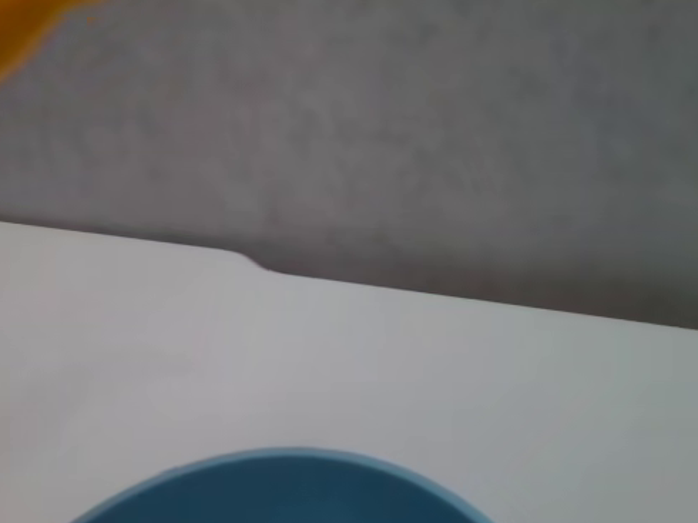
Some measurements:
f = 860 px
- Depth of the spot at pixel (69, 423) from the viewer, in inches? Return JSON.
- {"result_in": 19.7}
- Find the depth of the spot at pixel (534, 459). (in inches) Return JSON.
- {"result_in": 17.3}
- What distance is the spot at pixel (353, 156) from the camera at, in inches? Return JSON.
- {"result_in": 24.5}
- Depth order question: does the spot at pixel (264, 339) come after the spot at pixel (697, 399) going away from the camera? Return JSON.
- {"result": true}
